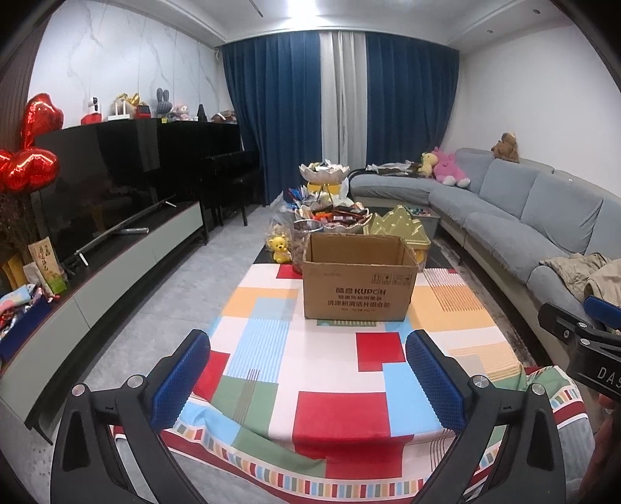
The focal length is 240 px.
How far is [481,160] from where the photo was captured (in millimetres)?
1868

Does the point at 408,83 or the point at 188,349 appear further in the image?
the point at 408,83

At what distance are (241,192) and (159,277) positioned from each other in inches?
44.66

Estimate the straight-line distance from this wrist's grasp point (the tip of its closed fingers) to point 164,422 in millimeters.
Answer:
90

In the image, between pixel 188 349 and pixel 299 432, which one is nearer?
pixel 188 349

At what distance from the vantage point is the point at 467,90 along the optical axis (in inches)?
76.47

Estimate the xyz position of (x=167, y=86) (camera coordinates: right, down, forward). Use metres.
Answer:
(-1.318, -1.671, 1.484)

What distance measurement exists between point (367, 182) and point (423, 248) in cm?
163.7

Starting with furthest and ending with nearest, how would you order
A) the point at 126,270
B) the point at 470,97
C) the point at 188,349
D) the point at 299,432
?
the point at 470,97
the point at 126,270
the point at 299,432
the point at 188,349

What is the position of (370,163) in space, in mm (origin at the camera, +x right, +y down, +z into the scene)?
(774, -1238, 2712)

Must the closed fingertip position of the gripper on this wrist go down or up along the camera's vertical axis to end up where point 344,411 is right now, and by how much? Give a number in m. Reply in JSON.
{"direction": "down", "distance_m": 0.206}

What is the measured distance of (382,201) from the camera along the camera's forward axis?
209.9cm

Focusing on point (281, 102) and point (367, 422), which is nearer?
point (367, 422)

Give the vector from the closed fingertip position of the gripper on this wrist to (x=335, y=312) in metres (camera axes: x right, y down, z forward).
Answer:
(0.061, 0.074, 0.385)

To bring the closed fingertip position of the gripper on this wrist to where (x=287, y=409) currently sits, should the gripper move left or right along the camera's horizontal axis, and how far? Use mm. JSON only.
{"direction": "left", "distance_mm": 33}

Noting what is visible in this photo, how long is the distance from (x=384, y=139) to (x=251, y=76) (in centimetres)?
186.7

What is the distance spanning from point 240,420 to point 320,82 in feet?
10.153

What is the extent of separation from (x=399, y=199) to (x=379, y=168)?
0.407 m

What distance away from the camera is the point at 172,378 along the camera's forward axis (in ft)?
0.228

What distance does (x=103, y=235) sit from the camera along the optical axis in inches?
41.02

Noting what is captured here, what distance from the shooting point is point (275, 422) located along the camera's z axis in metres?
0.315

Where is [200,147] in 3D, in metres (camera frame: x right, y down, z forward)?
(-1.010, -1.092, 1.892)

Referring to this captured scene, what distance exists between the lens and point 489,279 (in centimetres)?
123.5

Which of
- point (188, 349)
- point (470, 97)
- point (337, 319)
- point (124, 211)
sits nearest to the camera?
point (188, 349)

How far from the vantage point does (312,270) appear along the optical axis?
46.8 centimetres

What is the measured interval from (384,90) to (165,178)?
2593 mm

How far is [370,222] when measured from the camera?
0.729m
